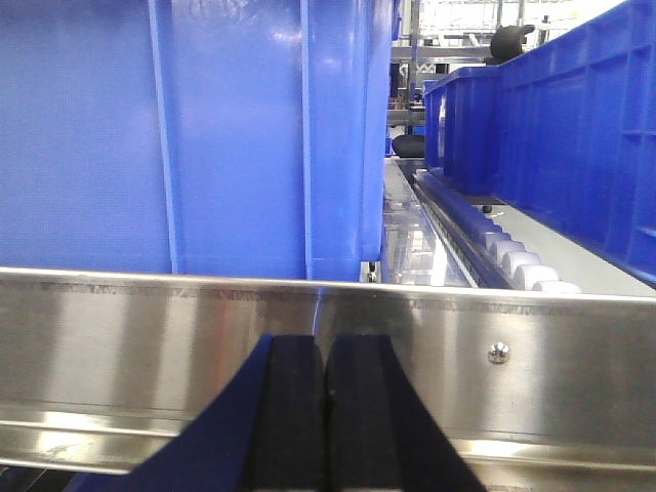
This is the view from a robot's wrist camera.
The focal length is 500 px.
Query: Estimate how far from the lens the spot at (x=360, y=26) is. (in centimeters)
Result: I'd estimate 22.4 centimetres.
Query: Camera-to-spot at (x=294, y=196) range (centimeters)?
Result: The depth is 24.5 centimetres.
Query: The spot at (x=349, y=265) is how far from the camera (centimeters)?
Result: It's about 24.8 centimetres away.
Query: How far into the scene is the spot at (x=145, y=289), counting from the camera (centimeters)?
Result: I'd estimate 24.3 centimetres.
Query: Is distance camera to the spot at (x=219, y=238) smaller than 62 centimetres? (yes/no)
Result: Yes.
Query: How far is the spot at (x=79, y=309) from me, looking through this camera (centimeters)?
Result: 24.7 centimetres, roughly.
